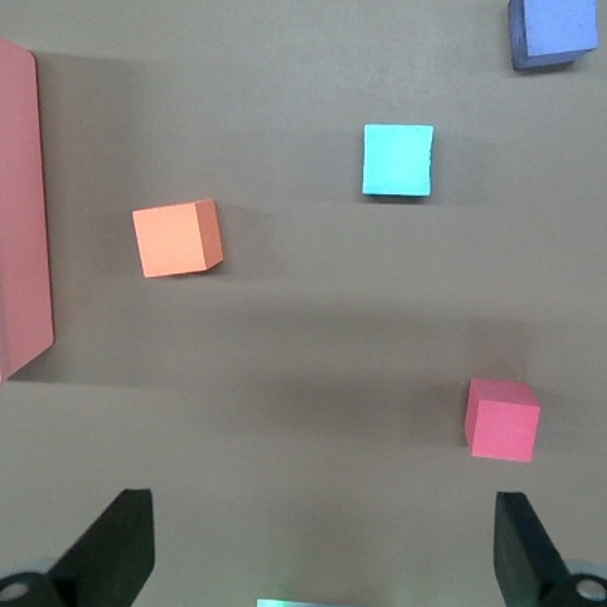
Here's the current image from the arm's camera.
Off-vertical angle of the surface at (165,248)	86 degrees
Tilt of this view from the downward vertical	16 degrees
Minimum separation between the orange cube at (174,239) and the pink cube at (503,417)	273 mm
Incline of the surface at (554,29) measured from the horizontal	6 degrees
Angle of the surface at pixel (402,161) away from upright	87 degrees
